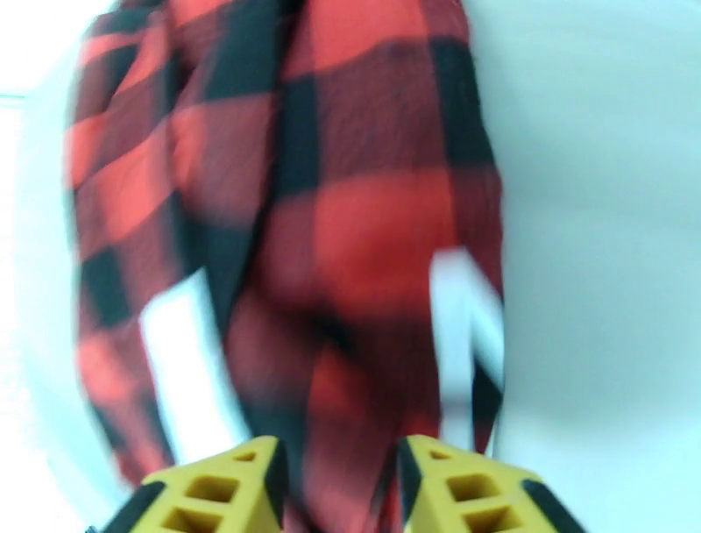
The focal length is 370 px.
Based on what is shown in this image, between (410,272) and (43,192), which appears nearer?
(410,272)

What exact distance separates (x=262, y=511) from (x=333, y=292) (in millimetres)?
66

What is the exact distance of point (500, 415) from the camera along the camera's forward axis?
0.102 m

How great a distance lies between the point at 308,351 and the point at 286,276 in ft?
0.081

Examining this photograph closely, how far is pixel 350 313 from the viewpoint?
0.110 meters

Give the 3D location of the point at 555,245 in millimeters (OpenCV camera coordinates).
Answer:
(58, -7, 91)

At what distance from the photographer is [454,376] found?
3.99 inches

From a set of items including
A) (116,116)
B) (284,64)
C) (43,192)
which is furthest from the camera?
(43,192)

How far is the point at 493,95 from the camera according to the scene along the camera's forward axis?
0.308 ft

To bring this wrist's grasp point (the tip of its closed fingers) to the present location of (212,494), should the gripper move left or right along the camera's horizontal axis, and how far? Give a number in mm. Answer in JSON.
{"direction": "left", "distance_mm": 34}

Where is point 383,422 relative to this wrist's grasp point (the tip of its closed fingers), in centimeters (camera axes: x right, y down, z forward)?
(0.8, -0.2, 1.7)

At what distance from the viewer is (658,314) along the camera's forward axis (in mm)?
76

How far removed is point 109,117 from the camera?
0.149 meters

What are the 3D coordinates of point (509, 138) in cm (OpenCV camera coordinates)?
(4.6, -3.8, 9.4)

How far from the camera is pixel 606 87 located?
0.077 m

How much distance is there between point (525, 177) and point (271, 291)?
0.279 ft

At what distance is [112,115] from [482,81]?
173mm

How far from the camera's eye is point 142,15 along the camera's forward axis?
0.456 ft

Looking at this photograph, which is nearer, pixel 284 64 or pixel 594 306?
pixel 594 306

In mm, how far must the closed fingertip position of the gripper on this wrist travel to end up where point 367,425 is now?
18

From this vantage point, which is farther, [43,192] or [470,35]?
[43,192]

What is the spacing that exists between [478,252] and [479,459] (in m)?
0.054

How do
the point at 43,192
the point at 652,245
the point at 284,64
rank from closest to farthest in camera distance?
the point at 652,245 < the point at 284,64 < the point at 43,192

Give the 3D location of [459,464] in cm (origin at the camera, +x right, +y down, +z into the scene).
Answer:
(2.4, 4.3, 7.0)

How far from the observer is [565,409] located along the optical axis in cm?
9.2

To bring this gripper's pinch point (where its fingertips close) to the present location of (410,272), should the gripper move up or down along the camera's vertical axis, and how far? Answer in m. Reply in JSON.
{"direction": "up", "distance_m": 0.048}
